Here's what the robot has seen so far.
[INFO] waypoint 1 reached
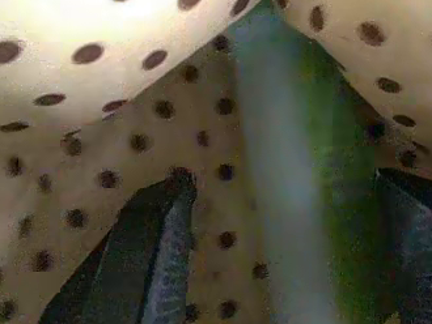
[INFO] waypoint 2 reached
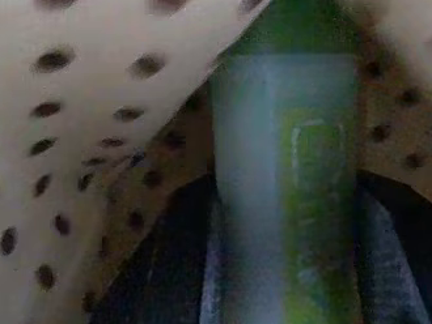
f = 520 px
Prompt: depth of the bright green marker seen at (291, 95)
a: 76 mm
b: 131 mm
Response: a

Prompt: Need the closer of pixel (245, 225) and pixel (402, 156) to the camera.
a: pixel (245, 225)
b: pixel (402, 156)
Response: a

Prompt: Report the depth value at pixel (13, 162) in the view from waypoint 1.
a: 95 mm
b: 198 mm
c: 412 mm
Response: a

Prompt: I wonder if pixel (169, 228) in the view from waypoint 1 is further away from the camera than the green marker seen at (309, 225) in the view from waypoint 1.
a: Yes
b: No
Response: b

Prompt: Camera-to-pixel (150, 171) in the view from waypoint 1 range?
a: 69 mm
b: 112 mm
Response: b

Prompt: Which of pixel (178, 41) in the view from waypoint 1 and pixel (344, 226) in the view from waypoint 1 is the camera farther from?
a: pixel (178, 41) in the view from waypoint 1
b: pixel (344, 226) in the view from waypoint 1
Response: b

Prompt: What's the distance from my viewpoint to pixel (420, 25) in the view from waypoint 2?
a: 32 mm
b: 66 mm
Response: b

